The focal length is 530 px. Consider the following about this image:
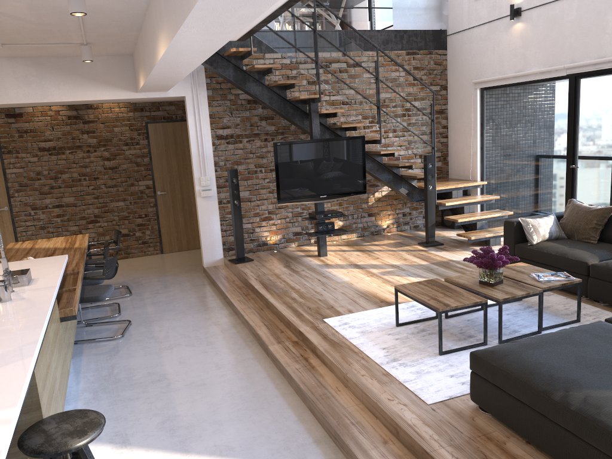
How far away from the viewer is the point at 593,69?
566cm

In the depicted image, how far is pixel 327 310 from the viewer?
487 cm

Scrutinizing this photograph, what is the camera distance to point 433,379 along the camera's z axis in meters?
3.42

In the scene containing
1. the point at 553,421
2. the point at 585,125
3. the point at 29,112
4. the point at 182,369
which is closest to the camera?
the point at 553,421

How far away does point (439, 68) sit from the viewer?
7960 mm

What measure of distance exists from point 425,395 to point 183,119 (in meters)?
6.55

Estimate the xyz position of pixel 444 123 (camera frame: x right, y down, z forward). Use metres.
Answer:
(2.13, -1.76, 8.15)

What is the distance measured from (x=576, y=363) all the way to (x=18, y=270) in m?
3.65

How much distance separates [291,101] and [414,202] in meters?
2.67

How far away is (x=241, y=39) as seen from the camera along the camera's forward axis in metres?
5.84

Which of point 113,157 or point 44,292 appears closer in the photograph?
point 44,292

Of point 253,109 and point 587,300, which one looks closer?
point 587,300

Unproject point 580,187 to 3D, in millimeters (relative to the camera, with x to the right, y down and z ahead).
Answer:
(3175, -582, 6128)

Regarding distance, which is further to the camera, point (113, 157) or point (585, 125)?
point (113, 157)

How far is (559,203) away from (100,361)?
5396mm

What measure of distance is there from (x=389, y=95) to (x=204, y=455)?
4.98 meters

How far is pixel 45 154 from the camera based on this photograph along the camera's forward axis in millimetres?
7864

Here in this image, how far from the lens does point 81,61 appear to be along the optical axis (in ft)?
20.6

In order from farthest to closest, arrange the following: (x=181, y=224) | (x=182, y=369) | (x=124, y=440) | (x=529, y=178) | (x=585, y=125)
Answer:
(x=181, y=224)
(x=529, y=178)
(x=585, y=125)
(x=182, y=369)
(x=124, y=440)

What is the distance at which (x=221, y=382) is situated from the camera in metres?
4.04

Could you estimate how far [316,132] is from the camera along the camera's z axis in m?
6.59

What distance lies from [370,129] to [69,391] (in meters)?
5.35

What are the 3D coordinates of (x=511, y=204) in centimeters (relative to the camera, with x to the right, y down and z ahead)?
(279, -46, 719)
